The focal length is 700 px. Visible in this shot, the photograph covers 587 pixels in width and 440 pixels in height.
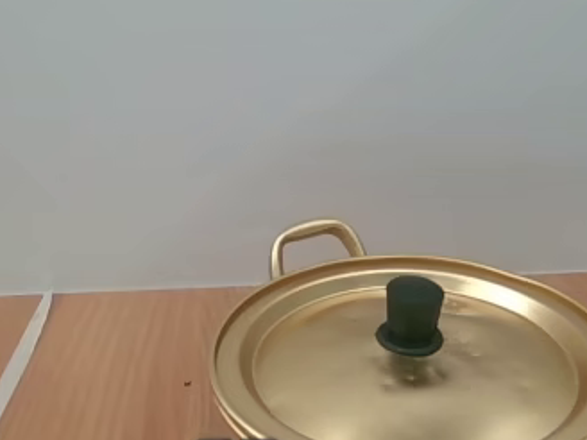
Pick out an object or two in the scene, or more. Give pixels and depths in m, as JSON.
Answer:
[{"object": "pot", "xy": [441, 426], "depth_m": 0.242}, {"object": "lid", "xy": [421, 365], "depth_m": 0.273}]

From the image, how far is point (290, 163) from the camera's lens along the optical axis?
0.469 meters

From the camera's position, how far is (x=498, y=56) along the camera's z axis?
17.55 inches

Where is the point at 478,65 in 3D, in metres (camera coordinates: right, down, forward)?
(0.116, -0.096, 0.447)

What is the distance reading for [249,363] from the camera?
294 millimetres

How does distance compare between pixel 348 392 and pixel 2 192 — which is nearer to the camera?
pixel 348 392

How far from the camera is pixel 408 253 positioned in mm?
498

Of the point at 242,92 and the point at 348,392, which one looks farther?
the point at 242,92

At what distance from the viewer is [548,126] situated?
465mm

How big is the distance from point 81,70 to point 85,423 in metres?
0.213

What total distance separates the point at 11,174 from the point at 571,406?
37.1 cm

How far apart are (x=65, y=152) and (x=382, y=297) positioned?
23.9cm

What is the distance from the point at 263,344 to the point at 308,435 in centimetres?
6.6

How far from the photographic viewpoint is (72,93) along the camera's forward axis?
44.5 centimetres

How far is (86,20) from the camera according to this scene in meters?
0.428

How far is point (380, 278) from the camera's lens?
35.5 centimetres

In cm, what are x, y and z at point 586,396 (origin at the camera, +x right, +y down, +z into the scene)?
(11.1, 6.7, 25.6)

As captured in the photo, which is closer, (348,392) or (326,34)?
(348,392)
